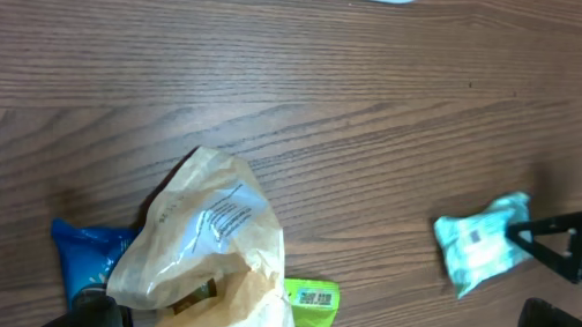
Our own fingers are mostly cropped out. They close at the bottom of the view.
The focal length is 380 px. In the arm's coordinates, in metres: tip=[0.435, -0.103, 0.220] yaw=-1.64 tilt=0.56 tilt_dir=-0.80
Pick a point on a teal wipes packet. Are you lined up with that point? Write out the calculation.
Teal wipes packet: at (482, 254)
Where the gripper would land: (216, 226)
Gap right in the picture ≈ 0.277 m
Gap up in the picture ≈ -0.050 m
Picture right, in the arm's axes = (cos(yaw), sin(yaw)) = (cos(-1.64), sin(-1.64)) = (-0.069, -0.998)
Picture up, in the arm's axes = (-sin(yaw), cos(yaw)) = (0.998, -0.069)
Move = gap right × picture right + gap up × picture up = 0.277 × (-0.069, -0.998) + (-0.050) × (0.998, -0.069) = (-0.069, -0.273) m
Goal = tip + move = (0.435, -0.103) + (-0.069, -0.273) = (0.366, -0.376) m
Distance to move = √((-0.069)² + (-0.273)²) = 0.282 m
Lined up (within 0.02 m)? 0.282 ≥ 0.02, so no
